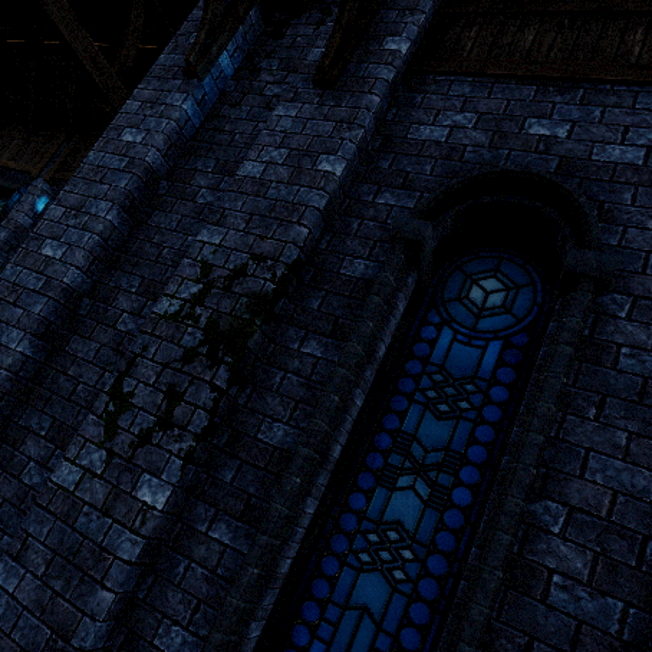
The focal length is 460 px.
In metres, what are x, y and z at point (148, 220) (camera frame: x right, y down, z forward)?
(-1.82, -1.05, 4.75)

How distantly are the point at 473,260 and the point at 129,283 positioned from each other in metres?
3.17

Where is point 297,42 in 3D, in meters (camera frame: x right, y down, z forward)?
(-0.34, -3.16, 5.54)

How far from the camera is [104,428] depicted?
3335 mm

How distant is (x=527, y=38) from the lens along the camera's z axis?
4623mm

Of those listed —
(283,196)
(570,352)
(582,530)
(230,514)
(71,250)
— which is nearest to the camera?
(582,530)

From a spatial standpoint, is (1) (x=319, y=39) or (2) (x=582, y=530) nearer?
(2) (x=582, y=530)

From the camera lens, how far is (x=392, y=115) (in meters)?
4.59

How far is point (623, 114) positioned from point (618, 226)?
3.62 feet

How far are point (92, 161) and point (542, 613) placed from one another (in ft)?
18.2

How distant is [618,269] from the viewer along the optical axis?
333 cm

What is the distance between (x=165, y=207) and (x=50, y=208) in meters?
1.19

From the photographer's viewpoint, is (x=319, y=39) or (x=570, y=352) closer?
(x=570, y=352)

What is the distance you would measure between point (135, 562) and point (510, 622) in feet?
7.66

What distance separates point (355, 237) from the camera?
400cm

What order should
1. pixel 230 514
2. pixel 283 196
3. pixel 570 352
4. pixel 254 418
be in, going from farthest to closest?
1. pixel 283 196
2. pixel 254 418
3. pixel 230 514
4. pixel 570 352

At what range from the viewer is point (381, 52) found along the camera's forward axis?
461cm

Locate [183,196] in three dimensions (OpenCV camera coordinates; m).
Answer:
(-1.47, -1.30, 4.79)

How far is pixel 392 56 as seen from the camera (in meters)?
4.54

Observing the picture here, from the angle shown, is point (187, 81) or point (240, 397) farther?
point (187, 81)

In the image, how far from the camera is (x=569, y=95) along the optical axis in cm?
419

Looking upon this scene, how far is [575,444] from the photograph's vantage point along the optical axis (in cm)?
283

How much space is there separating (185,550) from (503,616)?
206cm
